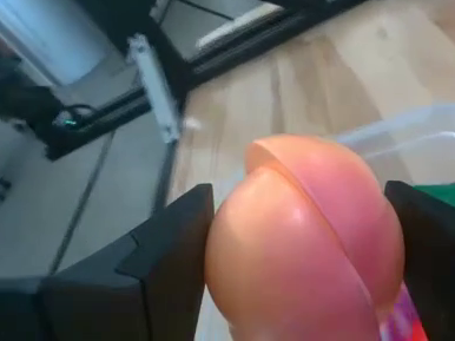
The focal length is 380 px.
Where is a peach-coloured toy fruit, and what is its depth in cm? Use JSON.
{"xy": [304, 264], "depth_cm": 7.3}
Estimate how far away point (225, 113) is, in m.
0.48
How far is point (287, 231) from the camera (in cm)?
7.6
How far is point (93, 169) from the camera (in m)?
2.47
